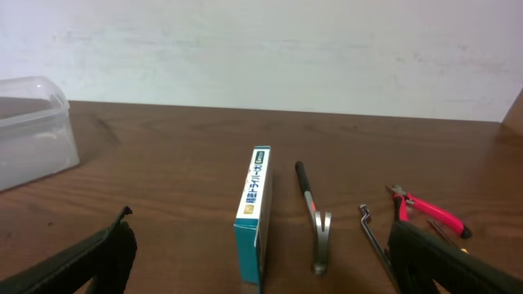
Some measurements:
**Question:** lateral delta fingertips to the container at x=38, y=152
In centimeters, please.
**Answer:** left: 30.1 cm

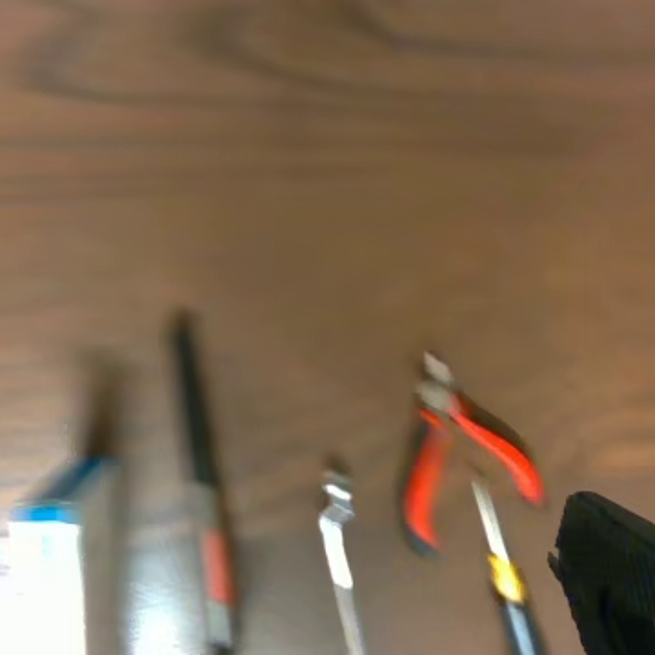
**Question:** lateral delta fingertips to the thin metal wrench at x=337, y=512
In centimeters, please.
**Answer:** right: 3.7 cm

